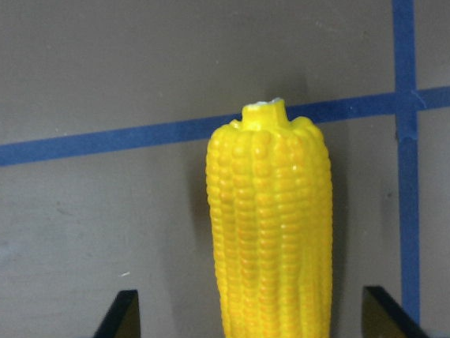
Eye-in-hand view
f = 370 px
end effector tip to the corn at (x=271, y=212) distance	4.8 cm
